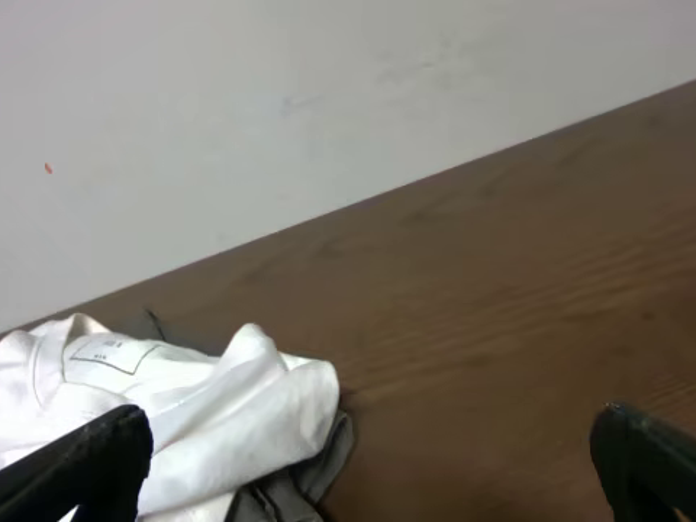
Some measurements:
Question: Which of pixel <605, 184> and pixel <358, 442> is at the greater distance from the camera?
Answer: Pixel <605, 184>

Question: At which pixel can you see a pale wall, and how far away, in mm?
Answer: <268, 102>, 550 mm

